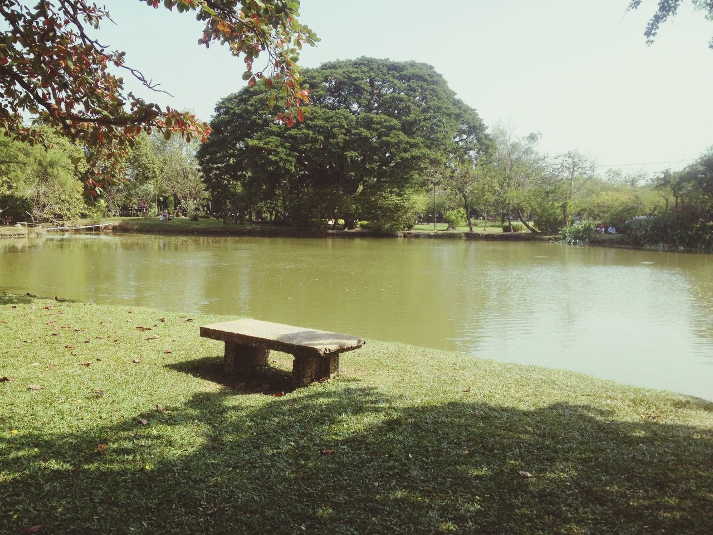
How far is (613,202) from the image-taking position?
36.1 metres

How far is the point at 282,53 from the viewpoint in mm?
4586

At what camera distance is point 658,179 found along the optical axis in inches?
1240

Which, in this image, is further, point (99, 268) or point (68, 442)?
point (99, 268)

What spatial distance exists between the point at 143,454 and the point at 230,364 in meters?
2.21

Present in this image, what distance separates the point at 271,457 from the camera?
3336 millimetres

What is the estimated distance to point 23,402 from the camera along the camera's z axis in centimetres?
418

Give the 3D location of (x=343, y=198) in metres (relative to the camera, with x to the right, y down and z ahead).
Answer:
(-0.97, -5.38, 39.81)

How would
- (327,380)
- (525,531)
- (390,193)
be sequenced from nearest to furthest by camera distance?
1. (525,531)
2. (327,380)
3. (390,193)

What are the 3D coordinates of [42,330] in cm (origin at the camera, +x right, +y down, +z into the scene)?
(-423, 85, 692)

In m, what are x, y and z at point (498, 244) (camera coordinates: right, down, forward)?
(9.51, -1.55, 34.44)

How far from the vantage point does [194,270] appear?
18.1m

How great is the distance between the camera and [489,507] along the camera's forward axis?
2734 millimetres

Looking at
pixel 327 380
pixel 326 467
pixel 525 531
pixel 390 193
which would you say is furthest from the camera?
pixel 390 193

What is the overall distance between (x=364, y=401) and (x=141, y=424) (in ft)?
5.75

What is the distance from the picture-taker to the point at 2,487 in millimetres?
2863

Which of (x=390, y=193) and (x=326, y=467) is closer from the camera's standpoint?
(x=326, y=467)

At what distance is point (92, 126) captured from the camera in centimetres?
572

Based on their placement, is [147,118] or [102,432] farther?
[147,118]

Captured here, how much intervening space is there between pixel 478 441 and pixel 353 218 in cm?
4026

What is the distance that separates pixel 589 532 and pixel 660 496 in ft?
2.09

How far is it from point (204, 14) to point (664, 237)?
110 feet

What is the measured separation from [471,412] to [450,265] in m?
17.2
